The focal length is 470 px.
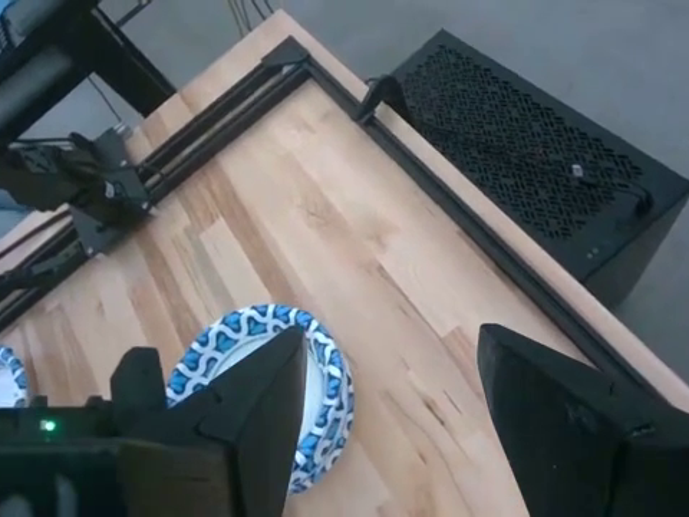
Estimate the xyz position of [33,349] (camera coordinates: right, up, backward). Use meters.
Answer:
(-0.455, -0.133, -0.678)

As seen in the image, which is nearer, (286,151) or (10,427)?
(10,427)

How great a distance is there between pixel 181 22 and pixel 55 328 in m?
2.17

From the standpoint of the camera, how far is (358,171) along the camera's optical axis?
0.60m

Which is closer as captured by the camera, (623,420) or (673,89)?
(623,420)

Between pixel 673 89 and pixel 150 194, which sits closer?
pixel 150 194

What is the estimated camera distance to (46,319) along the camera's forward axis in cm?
69.4

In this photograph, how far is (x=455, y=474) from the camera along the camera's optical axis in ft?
1.42

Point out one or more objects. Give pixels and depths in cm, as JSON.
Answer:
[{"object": "black vented box", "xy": [534, 158], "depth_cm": 81.6}]

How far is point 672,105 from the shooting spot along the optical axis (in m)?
1.35

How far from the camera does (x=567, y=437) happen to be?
74mm

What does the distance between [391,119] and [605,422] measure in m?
0.58

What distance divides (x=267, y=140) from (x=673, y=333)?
3.558 ft

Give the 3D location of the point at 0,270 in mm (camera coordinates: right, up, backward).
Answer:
(-561, -20, -756)

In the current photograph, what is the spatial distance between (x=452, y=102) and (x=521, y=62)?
0.85 meters

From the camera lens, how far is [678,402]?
387 mm

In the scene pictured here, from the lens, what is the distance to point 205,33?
2244 mm

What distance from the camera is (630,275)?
93.8cm
